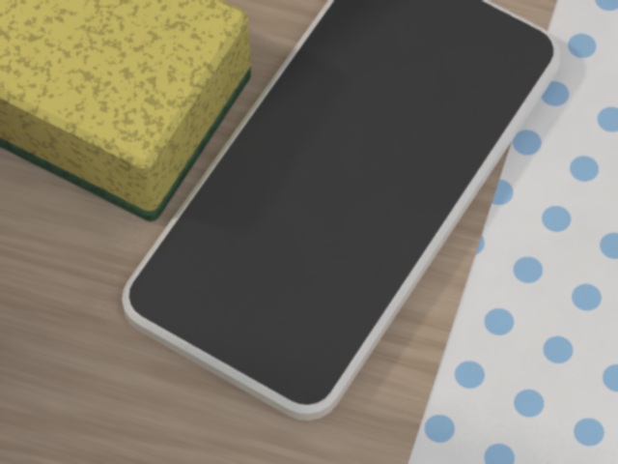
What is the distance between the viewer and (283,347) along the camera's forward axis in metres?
0.819

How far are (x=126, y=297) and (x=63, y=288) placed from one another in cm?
2.2

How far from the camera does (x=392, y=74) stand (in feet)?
2.823

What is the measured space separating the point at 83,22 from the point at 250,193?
71 millimetres

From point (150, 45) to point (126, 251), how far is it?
0.062 meters

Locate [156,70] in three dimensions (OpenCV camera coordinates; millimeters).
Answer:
(-45, -48, 829)

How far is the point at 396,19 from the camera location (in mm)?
869

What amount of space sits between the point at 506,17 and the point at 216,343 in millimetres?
141

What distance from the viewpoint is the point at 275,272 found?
0.831m

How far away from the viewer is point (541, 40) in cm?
86.6

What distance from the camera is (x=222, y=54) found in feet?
2.732

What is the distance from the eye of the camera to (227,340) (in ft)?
2.692

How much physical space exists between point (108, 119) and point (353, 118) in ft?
0.259

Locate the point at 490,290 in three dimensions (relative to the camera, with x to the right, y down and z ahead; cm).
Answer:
(5.4, 1.7, 83.7)

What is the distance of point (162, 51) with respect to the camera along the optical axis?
0.832m

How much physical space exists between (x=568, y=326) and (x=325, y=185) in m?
0.084

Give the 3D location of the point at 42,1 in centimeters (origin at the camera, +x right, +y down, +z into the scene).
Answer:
(-8.0, -6.9, 84.0)

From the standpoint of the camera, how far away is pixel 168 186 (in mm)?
841
